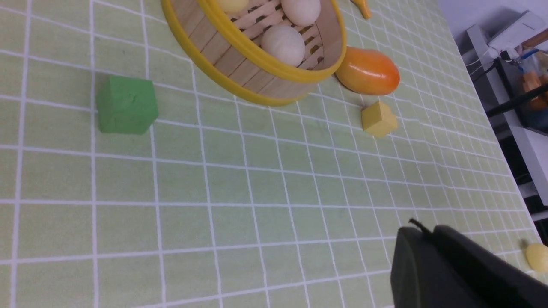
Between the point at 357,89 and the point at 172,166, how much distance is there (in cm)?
33.2

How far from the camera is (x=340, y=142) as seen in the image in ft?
1.747

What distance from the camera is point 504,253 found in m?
0.726

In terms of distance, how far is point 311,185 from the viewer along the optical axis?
461 millimetres

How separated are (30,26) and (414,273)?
0.353m

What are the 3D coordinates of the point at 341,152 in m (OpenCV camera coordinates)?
(0.089, -0.009, 0.526)

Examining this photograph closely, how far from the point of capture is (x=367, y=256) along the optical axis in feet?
1.564

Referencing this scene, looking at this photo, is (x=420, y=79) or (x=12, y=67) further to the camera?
(x=420, y=79)

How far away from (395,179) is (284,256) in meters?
0.263

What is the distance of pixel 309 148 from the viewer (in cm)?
48.6

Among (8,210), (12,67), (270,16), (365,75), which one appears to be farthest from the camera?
(365,75)

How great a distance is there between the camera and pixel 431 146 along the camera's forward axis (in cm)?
70.7

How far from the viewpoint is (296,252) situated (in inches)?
16.03

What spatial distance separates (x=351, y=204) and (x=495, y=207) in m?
0.446

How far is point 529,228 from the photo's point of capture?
0.854 m

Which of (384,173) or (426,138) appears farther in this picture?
(426,138)

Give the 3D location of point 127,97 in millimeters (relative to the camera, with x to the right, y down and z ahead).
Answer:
(-119, -50, 310)
